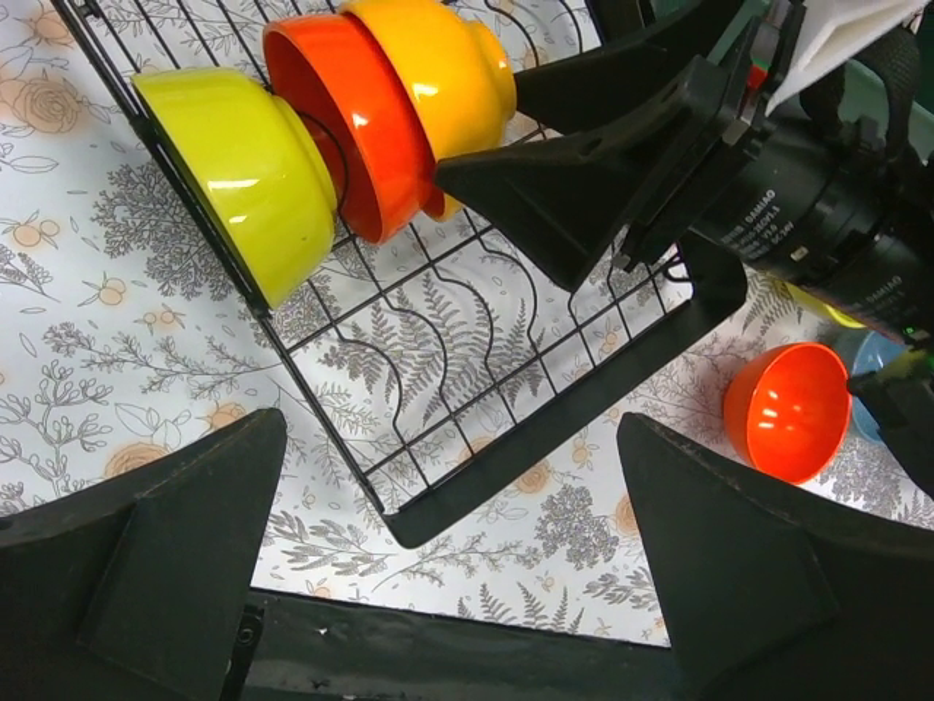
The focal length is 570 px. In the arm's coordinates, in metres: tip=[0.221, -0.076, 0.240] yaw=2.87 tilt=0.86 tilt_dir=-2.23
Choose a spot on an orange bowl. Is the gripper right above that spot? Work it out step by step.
Orange bowl: pixel (785, 402)
Where the gripper would land: (309, 351)
Gap right in the picture ~ 0.381 m
Gap up in the picture ~ -0.053 m
Picture right, in the arm's axes = (cos(yaw), sin(yaw)) = (cos(2.87), sin(2.87)) = (-0.963, 0.268)
Picture up, in the arm's axes = (-sin(yaw), cos(yaw)) = (-0.268, -0.963)
Move = gap right * picture right + gap up * picture up = 0.381 * (-0.963, 0.268) + (-0.053) * (-0.268, -0.963) = (-0.353, 0.153) m
Target = tip + move = (0.221, -0.076) + (-0.353, 0.153) = (-0.132, 0.077) m
Length of the move = sqrt((-0.353)**2 + 0.153**2) = 0.385 m
Lined up (within 0.02 m)? 0.385 >= 0.02, so no
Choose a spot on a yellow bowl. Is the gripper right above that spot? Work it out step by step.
Yellow bowl: pixel (248, 152)
Where the gripper would land: (309, 351)
Gap right in the picture ~ -0.040 m
Gap up in the picture ~ 0.088 m
Picture right, in the arm's axes = (cos(yaw), sin(yaw)) = (cos(2.87), sin(2.87)) = (-0.963, 0.268)
Picture up, in the arm's axes = (-sin(yaw), cos(yaw)) = (-0.268, -0.963)
Move = gap right * picture right + gap up * picture up = -0.040 * (-0.963, 0.268) + 0.088 * (-0.268, -0.963) = (0.015, -0.095) m
Target = tip + move = (0.221, -0.076) + (0.015, -0.095) = (0.236, -0.171) m
Length of the move = sqrt(0.015**2 + (-0.095)**2) = 0.096 m
Lined up (within 0.02 m)? 0.096 >= 0.02, so no
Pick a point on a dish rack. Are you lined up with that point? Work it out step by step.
Dish rack: pixel (477, 365)
Where the gripper would land: (309, 351)
Gap right in the picture ~ 0.113 m
Gap up in the picture ~ -0.014 m
Picture right, in the arm's axes = (cos(yaw), sin(yaw)) = (cos(2.87), sin(2.87)) = (-0.963, 0.268)
Picture up, in the arm's axes = (-sin(yaw), cos(yaw)) = (-0.268, -0.963)
Move = gap right * picture right + gap up * picture up = 0.113 * (-0.963, 0.268) + (-0.014) * (-0.268, -0.963) = (-0.105, 0.044) m
Target = tip + move = (0.221, -0.076) + (-0.105, 0.044) = (0.116, -0.032) m
Length of the move = sqrt((-0.105)**2 + 0.044**2) = 0.114 m
Lined up (within 0.02 m)? 0.114 >= 0.02, so no
